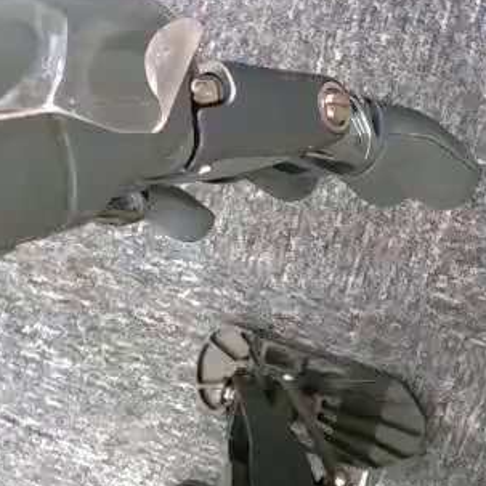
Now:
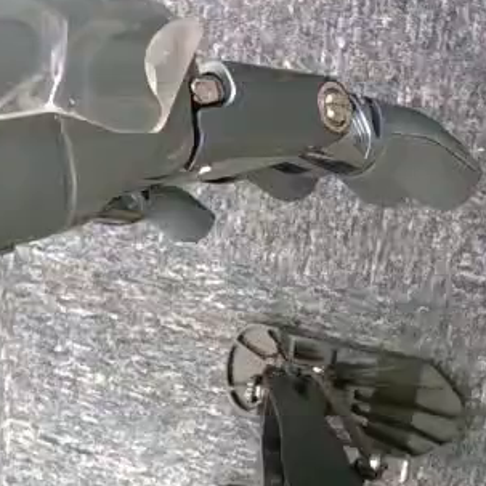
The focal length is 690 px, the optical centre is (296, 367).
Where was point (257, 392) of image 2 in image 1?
[226, 394]
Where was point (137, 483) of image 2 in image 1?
[96, 470]
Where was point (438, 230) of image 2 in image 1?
[417, 249]
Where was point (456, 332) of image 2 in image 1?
[425, 351]
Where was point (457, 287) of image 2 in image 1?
[431, 308]
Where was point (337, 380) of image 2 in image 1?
[306, 388]
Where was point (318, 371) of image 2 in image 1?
[288, 378]
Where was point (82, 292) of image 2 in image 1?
[55, 276]
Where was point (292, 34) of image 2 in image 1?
[290, 40]
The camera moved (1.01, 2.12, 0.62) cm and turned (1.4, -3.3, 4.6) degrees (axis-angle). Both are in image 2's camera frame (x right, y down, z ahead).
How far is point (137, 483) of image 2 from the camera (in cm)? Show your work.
Same point in image 1: (96, 470)
Lens distortion: small
Corrected for the turn = (96, 470) rotated by (-1.4, 3.3, -4.6) degrees = (147, 500)
Parallax in y = 500 - 483 = 17 px
Pixels from centre = 500 - 367 = 133 px
Depth = (focal length * move down - pixels from centre * move ahead) / parallax = (690 * 2.12 - 133 * 0.62) / 17 = (1462.8 - 82.46) / 17 = 1380.34 / 17 = 81.2 cm
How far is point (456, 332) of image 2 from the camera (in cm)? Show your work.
Same point in image 1: (425, 351)
Lens distortion: small
Corrected for the turn = (425, 351) rotated by (-1.4, 3.3, -4.6) degrees = (465, 356)
Parallax in y = 356 - 332 = 24 px
Pixels from centre = 356 - 367 = -11 px
Depth = (focal length * move down - pixels from centre * move ahead) / parallax = (690 * 2.12 - (-11) * 0.62) / 24 = (1462.8 - (-6.82)) / 24 = 1469.62 / 24 = 61.2 cm
